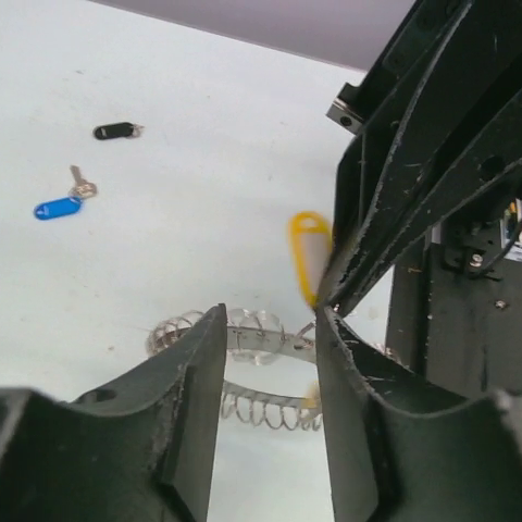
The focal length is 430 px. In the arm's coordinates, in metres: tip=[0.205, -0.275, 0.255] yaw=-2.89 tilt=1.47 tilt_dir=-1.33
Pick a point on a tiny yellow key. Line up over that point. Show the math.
Tiny yellow key: pixel (308, 228)
Going straight down, the gripper lands at: (241, 447)
Error right in the picture ≈ 0.068 m
Error up in the picture ≈ 0.232 m
Picture right, in the arm's axes = (cos(yaw), sin(yaw)) = (cos(-2.89), sin(-2.89)) = (-0.969, -0.249)
Picture up, in the arm's axes = (-sin(yaw), cos(yaw)) = (0.249, -0.969)
Move = error right × picture right + error up × picture up = 0.068 × (-0.969, -0.249) + 0.232 × (0.249, -0.969) = (-0.008, -0.242) m
Goal = tip + move = (0.205, -0.275) + (-0.008, -0.242) = (0.197, -0.517) m
Distance to move = √((-0.008)² + (-0.242)²) = 0.242 m
Lined up before the move (within 0.02 m)? 0.242 ≥ 0.02, so no
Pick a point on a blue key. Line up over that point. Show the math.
Blue key: pixel (69, 206)
Going straight down, the gripper lands at: (241, 447)
Error right in the picture ≈ -0.195 m
Error up in the picture ≈ 0.238 m
Picture right, in the arm's axes = (cos(yaw), sin(yaw)) = (cos(-2.89), sin(-2.89)) = (-0.969, -0.249)
Picture up, in the arm's axes = (-sin(yaw), cos(yaw)) = (0.249, -0.969)
Move = error right × picture right + error up × picture up = -0.195 × (-0.969, -0.249) + 0.238 × (0.249, -0.969) = (0.248, -0.182) m
Goal = tip + move = (0.205, -0.275) + (0.248, -0.182) = (0.453, -0.457) m
Distance to move = √(0.248² + (-0.182)²) = 0.308 m
Lined up before the move (within 0.02 m)? 0.308 ≥ 0.02, so no
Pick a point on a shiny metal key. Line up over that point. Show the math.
Shiny metal key: pixel (83, 189)
Going straight down, the gripper lands at: (241, 447)
Error right in the picture ≈ -0.186 m
Error up in the picture ≈ 0.264 m
Picture right, in the arm's axes = (cos(yaw), sin(yaw)) = (cos(-2.89), sin(-2.89)) = (-0.969, -0.249)
Picture up, in the arm's axes = (-sin(yaw), cos(yaw)) = (0.249, -0.969)
Move = error right × picture right + error up × picture up = -0.186 × (-0.969, -0.249) + 0.264 × (0.249, -0.969) = (0.246, -0.210) m
Goal = tip + move = (0.205, -0.275) + (0.246, -0.210) = (0.451, -0.485) m
Distance to move = √(0.246² + (-0.210)²) = 0.323 m
Lined up before the move (within 0.02 m)? 0.323 ≥ 0.02, so no
